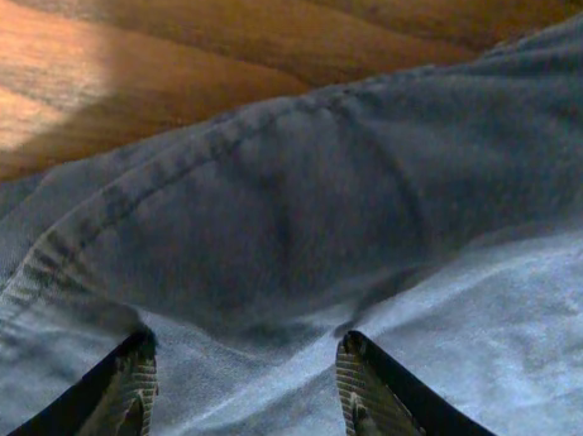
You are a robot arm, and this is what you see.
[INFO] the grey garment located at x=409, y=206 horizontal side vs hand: Right.
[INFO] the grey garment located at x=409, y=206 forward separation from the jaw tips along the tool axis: 19 millimeters.
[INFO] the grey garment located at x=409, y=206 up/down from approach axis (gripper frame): Up: 29 millimeters.
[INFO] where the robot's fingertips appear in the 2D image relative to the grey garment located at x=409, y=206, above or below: Below.
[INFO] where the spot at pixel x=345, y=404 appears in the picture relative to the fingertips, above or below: Below.
